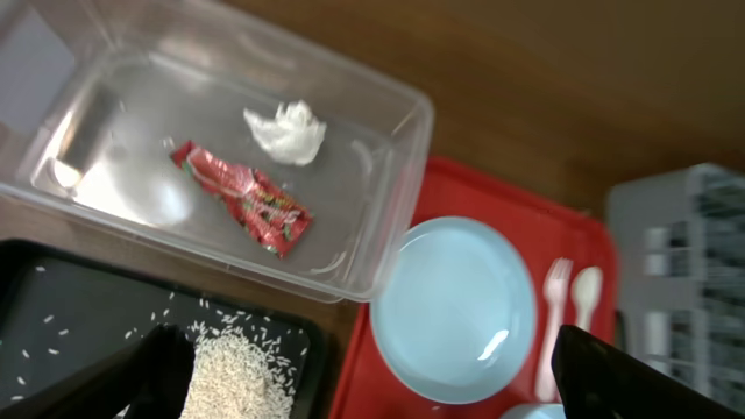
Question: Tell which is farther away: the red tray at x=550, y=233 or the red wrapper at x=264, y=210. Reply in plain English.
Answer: Comparing how far the red tray at x=550, y=233 and the red wrapper at x=264, y=210 are from the camera, the farther is the red tray.

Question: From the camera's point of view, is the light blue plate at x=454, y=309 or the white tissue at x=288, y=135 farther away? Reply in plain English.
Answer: As for the white tissue at x=288, y=135 and the light blue plate at x=454, y=309, the farther away is the light blue plate.

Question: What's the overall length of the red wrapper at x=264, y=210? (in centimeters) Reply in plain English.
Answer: Physically, the red wrapper at x=264, y=210 is about 13.4 centimeters in length.

